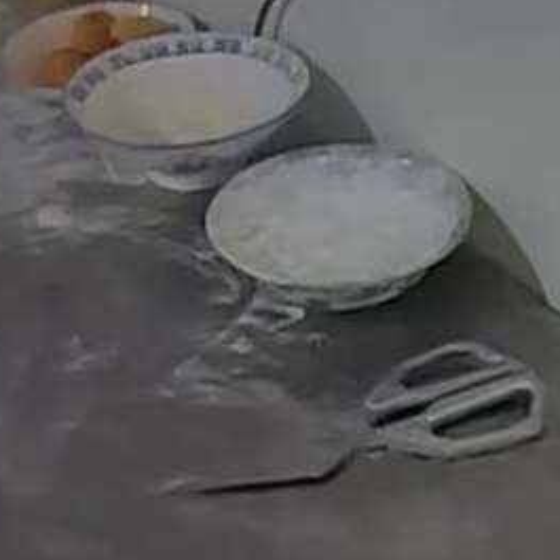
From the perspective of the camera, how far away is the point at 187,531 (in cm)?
77.2

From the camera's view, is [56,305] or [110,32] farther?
[110,32]

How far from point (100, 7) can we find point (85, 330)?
1.284ft

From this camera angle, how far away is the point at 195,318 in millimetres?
928

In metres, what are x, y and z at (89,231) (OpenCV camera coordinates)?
(-0.143, -0.037, 1.019)

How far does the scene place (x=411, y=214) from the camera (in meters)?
0.964

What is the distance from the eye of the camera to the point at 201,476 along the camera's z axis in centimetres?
80.5

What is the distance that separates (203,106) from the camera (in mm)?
1077

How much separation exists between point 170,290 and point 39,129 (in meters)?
0.238

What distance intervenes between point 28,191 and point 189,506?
38.1 cm

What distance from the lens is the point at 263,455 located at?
809 millimetres

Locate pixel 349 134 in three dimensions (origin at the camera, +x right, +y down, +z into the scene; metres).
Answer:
(0.052, -0.110, 1.018)

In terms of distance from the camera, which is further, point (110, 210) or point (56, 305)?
point (110, 210)

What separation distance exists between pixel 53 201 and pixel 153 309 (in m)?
0.178

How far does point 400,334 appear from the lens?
2.979 feet

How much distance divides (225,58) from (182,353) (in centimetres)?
28.9

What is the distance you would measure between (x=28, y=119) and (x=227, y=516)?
1.536 ft

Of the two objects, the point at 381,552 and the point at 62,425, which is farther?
the point at 62,425

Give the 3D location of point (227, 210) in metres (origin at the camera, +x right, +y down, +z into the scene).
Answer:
(-0.038, -0.050, 0.962)

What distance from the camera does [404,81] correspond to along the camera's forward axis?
1.186 meters

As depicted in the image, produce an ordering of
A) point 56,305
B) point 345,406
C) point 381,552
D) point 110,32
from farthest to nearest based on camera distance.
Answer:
point 110,32
point 56,305
point 345,406
point 381,552

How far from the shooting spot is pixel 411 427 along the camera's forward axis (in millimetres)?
816

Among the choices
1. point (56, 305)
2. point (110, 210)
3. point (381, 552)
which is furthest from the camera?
point (110, 210)
